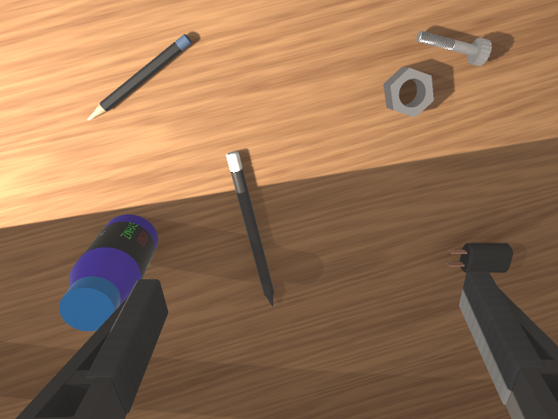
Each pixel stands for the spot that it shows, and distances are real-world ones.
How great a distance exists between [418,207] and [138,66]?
24.9 cm

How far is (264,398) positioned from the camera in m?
0.413

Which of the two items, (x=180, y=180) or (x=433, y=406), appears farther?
(x=433, y=406)

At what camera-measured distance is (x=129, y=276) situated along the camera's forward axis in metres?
0.271

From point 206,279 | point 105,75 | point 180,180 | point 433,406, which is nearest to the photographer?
point 105,75

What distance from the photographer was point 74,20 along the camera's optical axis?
11.12 inches

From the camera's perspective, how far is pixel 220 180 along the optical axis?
0.329 m

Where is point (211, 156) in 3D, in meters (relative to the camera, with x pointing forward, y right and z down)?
(0.322, -0.052, -0.041)

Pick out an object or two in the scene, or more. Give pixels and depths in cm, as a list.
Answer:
- plug (484, 257): 35.4 cm
- bottle (108, 271): 26.1 cm
- pencil (142, 75): 29.1 cm
- bolt (472, 50): 29.3 cm
- pen (250, 223): 33.4 cm
- nut (419, 98): 30.7 cm

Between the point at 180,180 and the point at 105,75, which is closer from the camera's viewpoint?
the point at 105,75

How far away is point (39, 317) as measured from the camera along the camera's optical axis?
1.181ft

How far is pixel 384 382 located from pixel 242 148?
28.5 centimetres

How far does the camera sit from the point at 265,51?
0.297 meters

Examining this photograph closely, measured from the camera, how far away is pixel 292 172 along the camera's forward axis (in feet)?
1.086

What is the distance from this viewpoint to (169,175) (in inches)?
12.77

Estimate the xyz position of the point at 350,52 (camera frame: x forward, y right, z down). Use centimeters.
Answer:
(30.1, 5.3, -11.7)

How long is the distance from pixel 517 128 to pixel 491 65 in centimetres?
6.1

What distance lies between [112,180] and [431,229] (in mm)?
271
